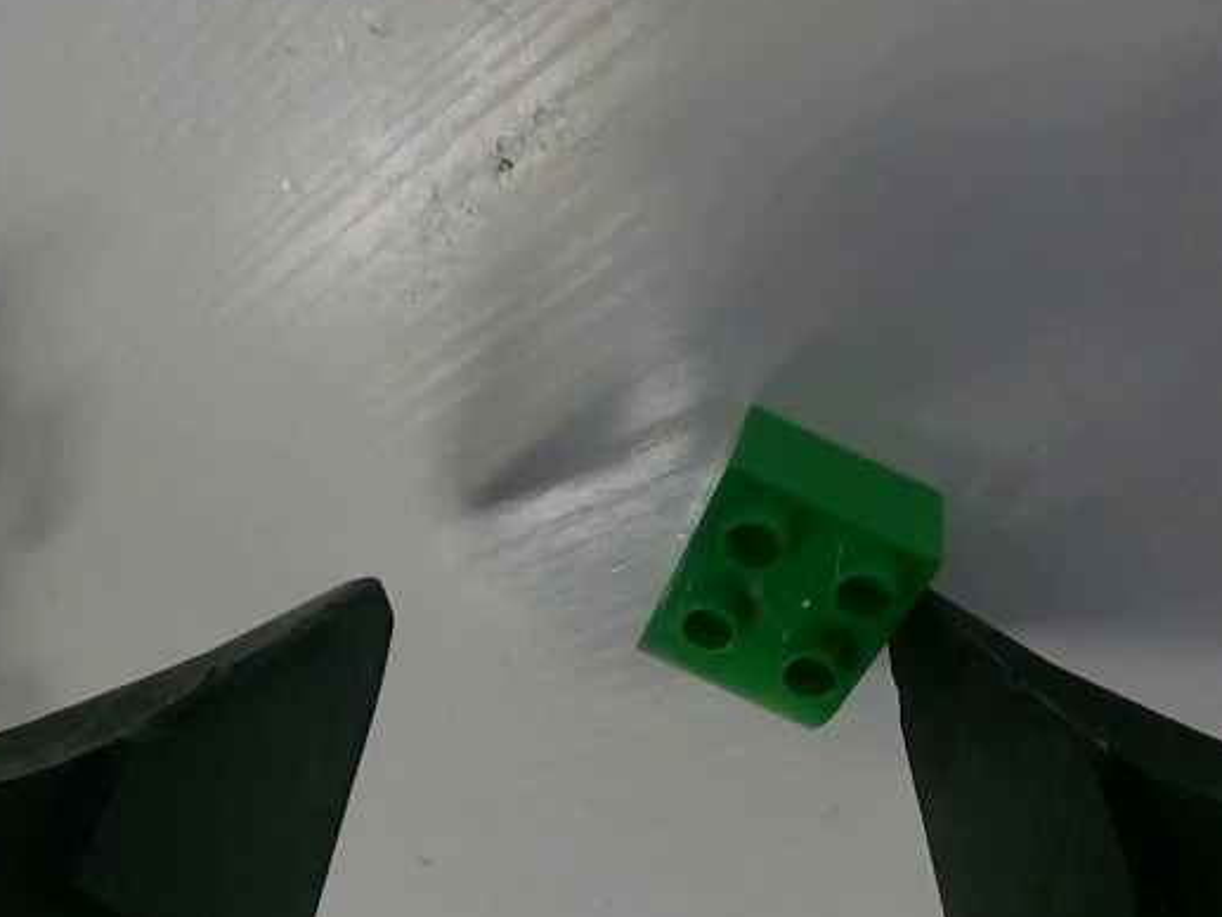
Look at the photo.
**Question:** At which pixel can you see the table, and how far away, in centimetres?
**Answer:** (249, 213), 14.2 cm

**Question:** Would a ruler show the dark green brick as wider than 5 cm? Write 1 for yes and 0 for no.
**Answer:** 0

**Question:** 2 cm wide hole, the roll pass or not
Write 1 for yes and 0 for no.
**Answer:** No roll in view, so I can't say.

